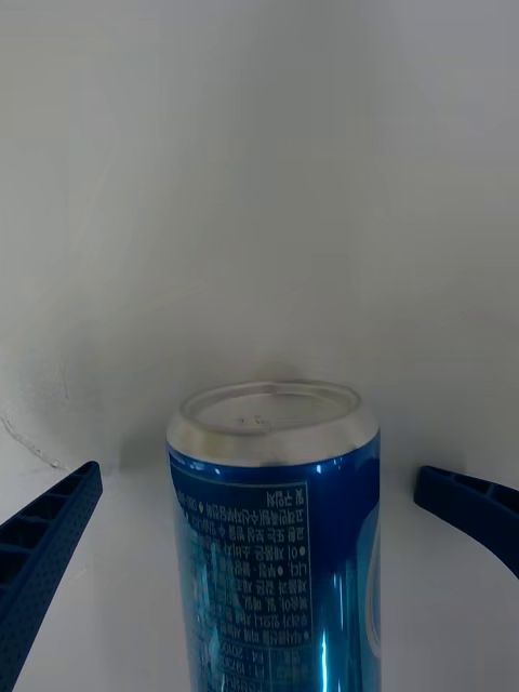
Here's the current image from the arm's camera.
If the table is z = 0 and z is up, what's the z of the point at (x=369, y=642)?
1.6 inches

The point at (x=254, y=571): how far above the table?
2.0 inches

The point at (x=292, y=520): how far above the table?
2.0 inches

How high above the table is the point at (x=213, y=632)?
1.9 inches

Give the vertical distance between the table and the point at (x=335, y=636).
1.9 inches

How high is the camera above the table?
5.0 inches

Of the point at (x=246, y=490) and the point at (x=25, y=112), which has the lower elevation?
The point at (x=25, y=112)

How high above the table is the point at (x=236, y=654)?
2.0 inches

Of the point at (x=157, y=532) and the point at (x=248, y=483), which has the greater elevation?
The point at (x=248, y=483)

